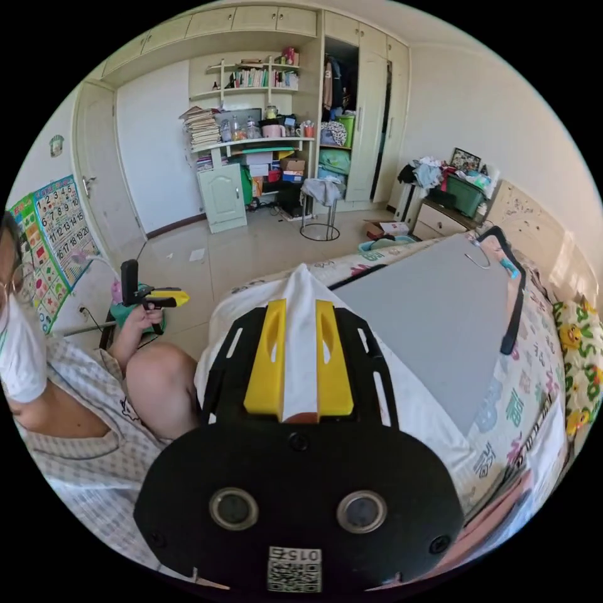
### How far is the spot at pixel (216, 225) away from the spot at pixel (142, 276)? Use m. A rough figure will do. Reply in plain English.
The spot at pixel (216, 225) and the spot at pixel (142, 276) sit about 0.9 metres from each other.

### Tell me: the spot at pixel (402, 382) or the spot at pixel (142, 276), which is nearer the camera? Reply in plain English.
Of the spot at pixel (402, 382) and the spot at pixel (142, 276), the shallower in depth is the spot at pixel (402, 382).

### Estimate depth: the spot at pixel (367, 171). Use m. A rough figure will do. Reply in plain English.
In this image, the depth of the spot at pixel (367, 171) is roughly 1.8 metres.

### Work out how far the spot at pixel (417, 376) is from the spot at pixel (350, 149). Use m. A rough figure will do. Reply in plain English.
Measured in 3D, the distance from the spot at pixel (417, 376) to the spot at pixel (350, 149) is 2.4 metres.

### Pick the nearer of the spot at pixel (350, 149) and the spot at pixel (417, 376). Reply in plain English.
Looking at the spot at pixel (350, 149) and the spot at pixel (417, 376), what sits nearer the lens is the spot at pixel (417, 376).

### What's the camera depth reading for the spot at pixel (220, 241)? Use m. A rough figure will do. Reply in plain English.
The spot at pixel (220, 241) sits 1.6 metres from the camera.

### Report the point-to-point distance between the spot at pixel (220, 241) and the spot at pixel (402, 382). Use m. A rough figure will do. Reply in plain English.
The distance of the spot at pixel (220, 241) from the spot at pixel (402, 382) is about 1.9 metres.

